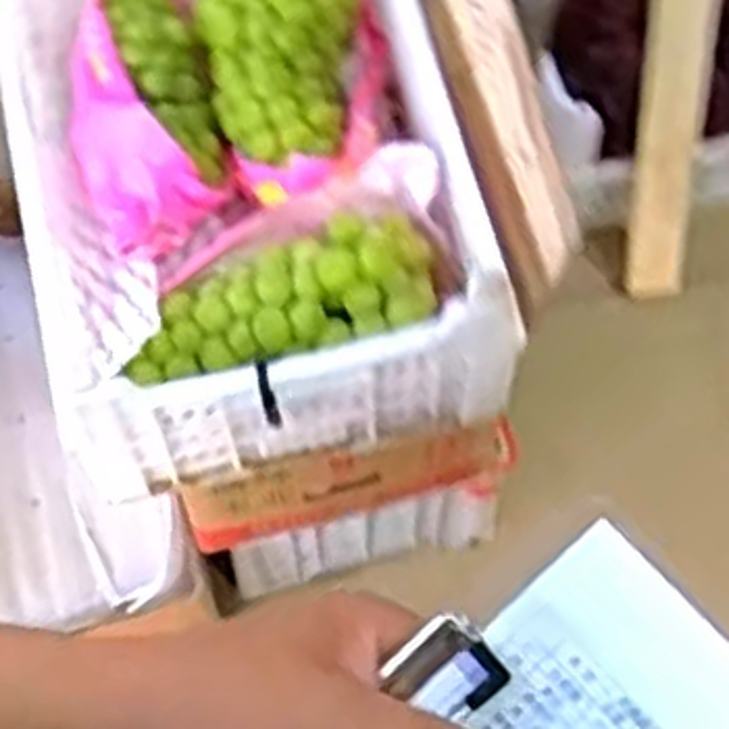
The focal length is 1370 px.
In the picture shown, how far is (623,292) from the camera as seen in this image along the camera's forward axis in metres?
1.54

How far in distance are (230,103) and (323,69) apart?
8.1 centimetres

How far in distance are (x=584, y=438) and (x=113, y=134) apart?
2.154 ft

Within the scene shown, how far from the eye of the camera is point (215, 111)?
106.1cm

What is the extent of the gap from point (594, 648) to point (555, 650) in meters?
0.01

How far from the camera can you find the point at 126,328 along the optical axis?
3.320 feet

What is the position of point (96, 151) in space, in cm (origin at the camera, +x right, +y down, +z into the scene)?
(-20.5, -16.3, 103.9)

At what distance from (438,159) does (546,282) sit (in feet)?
0.40

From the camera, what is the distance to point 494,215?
1.05 m

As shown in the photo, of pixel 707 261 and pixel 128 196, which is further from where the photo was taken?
pixel 707 261

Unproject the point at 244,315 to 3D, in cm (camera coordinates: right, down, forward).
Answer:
(-8.6, -3.5, 97.7)

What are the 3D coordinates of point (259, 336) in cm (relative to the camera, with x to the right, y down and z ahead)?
(-7.6, -2.0, 98.0)

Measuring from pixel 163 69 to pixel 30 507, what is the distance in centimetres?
43.2

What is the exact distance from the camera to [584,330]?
1.51 m

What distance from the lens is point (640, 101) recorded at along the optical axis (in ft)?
4.69

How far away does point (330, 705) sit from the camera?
1.205ft

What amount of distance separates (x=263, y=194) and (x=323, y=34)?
147mm

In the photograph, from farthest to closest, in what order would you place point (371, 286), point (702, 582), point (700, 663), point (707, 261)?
1. point (707, 261)
2. point (702, 582)
3. point (371, 286)
4. point (700, 663)

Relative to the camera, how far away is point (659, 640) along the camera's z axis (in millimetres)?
386

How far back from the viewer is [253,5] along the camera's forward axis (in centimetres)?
105.8

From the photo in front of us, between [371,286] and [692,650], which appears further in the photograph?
[371,286]

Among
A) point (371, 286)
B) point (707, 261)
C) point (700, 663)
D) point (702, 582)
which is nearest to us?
point (700, 663)

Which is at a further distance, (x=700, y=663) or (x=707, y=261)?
(x=707, y=261)
